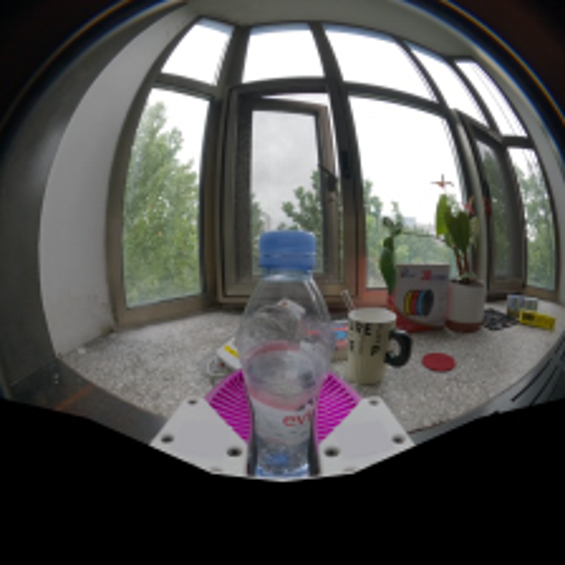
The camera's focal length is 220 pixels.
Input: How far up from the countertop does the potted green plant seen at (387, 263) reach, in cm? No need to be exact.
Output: 33 cm.
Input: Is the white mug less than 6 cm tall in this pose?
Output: No.
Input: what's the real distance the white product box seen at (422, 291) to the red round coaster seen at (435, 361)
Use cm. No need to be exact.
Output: 25 cm.
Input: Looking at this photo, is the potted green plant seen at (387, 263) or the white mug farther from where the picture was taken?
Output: The potted green plant.
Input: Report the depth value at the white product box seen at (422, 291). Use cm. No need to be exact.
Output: 56 cm.
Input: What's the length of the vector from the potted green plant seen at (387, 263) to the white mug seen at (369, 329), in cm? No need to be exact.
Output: 28 cm.
